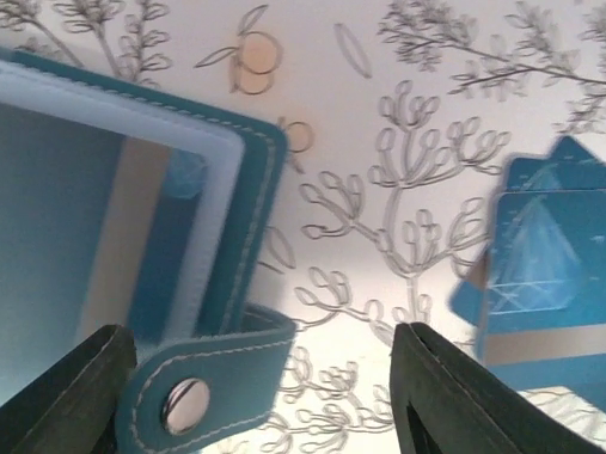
(1) How big is the sideways gap from the hand to the card holder @ (x=10, y=202), and which way? (in cm)
Solution: Close to 4.9 cm to the left.
(2) find the forward offset of the card holder @ (x=10, y=202) from the fingertips along the tool axis
(in cm)
Solution: Approx. 1.2 cm.
(3) Can you confirm the blue card @ (x=594, y=319) lies to the right of the end effector?
Solution: Yep
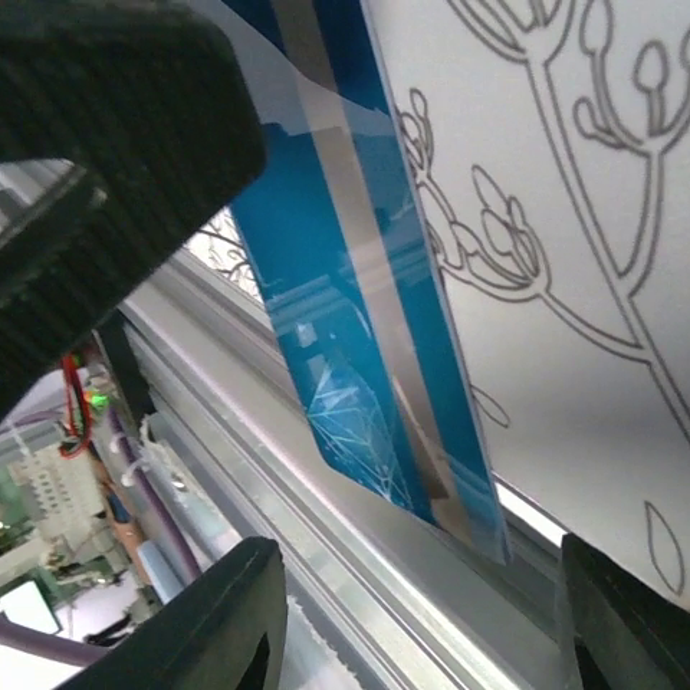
(4) How big is the sideways gap from the hand to the glossy blue credit card, and which way? (in cm)
Solution: Close to 1.4 cm to the left.
(5) find the forward offset of the glossy blue credit card from the fingertips along the tool axis
(in cm)
Solution: Approx. 1.1 cm.
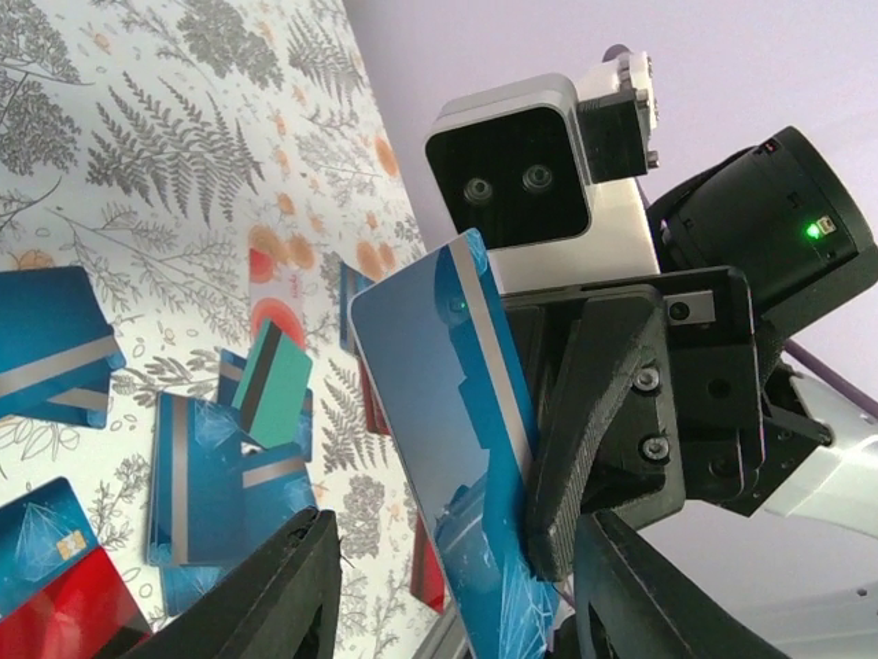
(6) How big is the sideways gap from the hand to the floral cloth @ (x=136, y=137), and which way? (in cm)
Solution: Close to 19.0 cm to the left.
(7) find the forward offset of the floral cloth from the fingertips along the tool axis
(in cm)
Solution: Approx. 28.8 cm.
